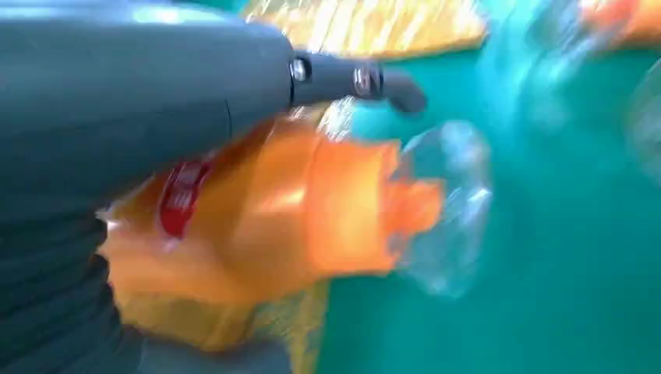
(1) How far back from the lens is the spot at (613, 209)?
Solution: Around 0.128 m.
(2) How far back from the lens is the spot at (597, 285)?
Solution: Around 0.113 m.
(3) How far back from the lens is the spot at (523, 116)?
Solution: Around 0.168 m.
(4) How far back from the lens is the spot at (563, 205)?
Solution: Around 0.134 m.
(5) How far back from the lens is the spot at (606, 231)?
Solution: Around 0.123 m.
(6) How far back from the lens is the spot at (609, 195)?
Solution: Around 0.132 m.
